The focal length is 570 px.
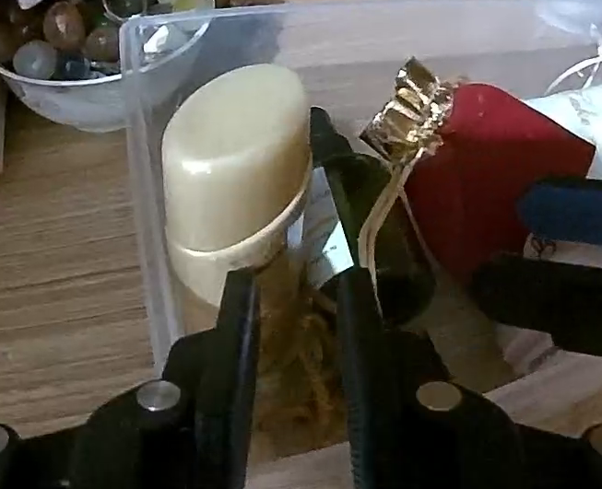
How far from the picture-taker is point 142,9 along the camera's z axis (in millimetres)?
213

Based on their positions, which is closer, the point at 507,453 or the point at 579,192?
the point at 507,453

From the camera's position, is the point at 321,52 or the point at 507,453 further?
the point at 321,52

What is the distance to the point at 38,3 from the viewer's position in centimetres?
19.1

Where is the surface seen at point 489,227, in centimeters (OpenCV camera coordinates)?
(6.6, -0.4, 19.3)

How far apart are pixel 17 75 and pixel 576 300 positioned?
20.3cm

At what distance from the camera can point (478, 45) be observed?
24.0 cm

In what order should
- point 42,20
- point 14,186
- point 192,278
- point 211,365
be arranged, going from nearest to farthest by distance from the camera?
point 211,365 → point 192,278 → point 42,20 → point 14,186

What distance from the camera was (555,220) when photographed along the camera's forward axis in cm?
14.4

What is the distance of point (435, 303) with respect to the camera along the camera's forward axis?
0.21 m

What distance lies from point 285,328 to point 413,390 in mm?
71

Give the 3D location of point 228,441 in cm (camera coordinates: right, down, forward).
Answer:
(-1.1, 3.0, 8.0)

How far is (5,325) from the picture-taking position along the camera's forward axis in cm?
18.9

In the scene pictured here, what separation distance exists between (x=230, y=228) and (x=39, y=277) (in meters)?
0.12

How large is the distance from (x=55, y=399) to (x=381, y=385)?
133mm

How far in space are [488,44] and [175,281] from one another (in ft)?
0.62

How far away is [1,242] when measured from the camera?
21.0 cm

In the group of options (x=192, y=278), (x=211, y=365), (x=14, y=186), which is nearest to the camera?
(x=211, y=365)

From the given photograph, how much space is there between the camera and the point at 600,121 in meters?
0.21

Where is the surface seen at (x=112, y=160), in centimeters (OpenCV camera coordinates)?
(-8.5, -3.6, 24.4)

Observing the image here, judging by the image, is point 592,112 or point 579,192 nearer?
point 579,192

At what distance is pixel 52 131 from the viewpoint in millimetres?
249

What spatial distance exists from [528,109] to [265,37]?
109mm
